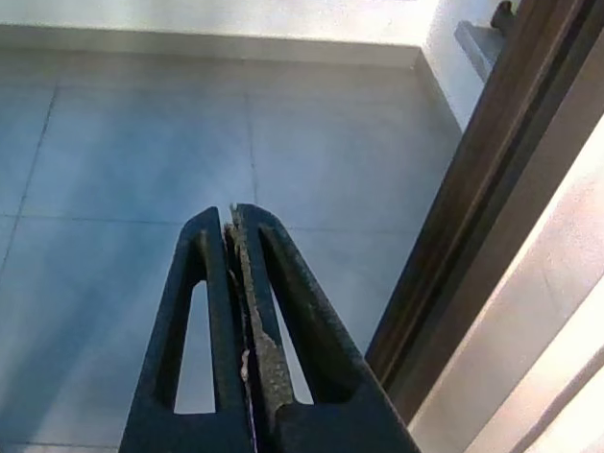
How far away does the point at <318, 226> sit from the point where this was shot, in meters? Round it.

1.55 meters

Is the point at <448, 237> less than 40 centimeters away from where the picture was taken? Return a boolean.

False

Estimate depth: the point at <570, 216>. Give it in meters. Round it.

0.51 meters

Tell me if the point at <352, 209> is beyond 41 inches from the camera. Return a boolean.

True

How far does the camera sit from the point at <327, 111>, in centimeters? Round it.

189 centimeters

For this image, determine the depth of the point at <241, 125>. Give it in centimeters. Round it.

179 centimeters

